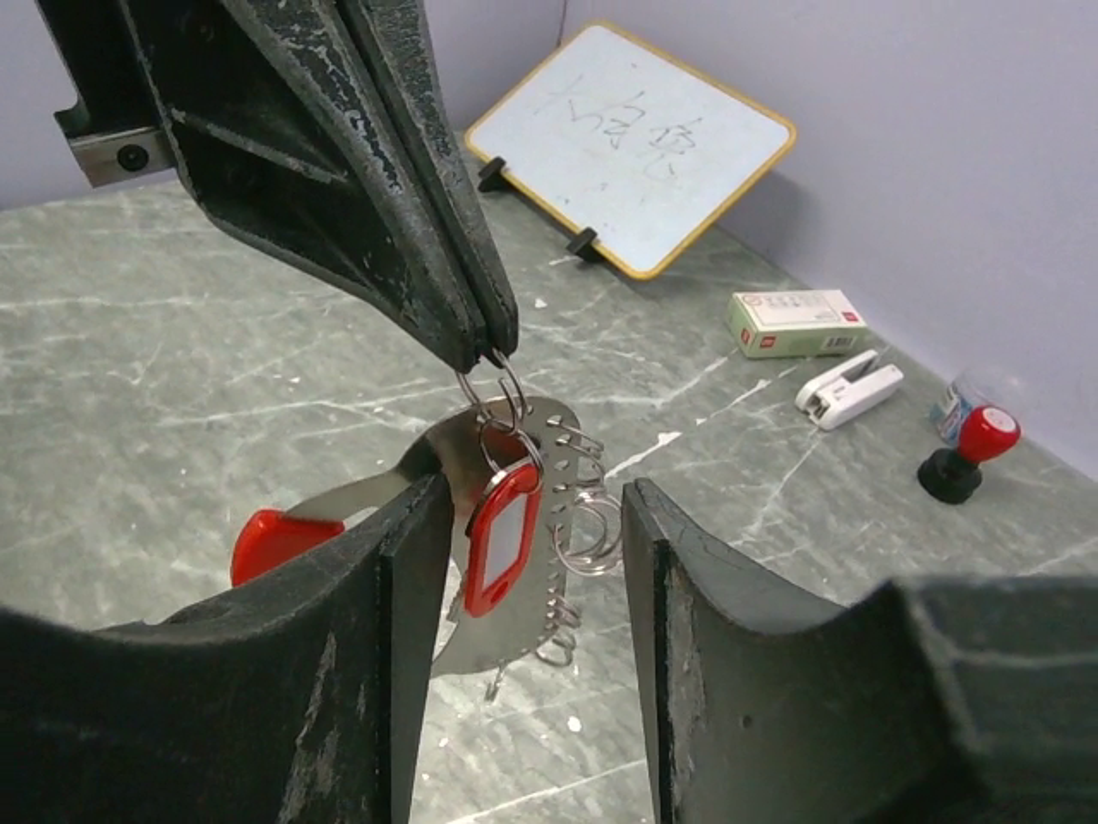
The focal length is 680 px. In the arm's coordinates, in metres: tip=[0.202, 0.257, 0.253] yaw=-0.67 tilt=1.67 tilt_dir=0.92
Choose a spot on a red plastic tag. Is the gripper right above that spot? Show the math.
Red plastic tag: at (505, 519)
Going straight down, the gripper lands at: (543, 502)
Error right in the picture ≈ -0.008 m
Error up in the picture ≈ -0.006 m
Picture right, in the arm's axes = (cos(yaw), sin(yaw)) = (cos(-0.67), sin(-0.67)) = (0.784, -0.621)
Picture up, in the arm's axes = (-sin(yaw), cos(yaw)) = (0.621, 0.784)
Move = error right * picture right + error up * picture up = -0.008 * (0.784, -0.621) + (-0.006) * (0.621, 0.784) = (-0.010, 0.000) m
Goal = tip + move = (0.202, 0.257) + (-0.010, 0.000) = (0.192, 0.257) m
Distance to move = sqrt((-0.010)^2 + 0.000^2) = 0.010 m
Lined up (within 0.02 m)? 0.010 < 0.02, so yes
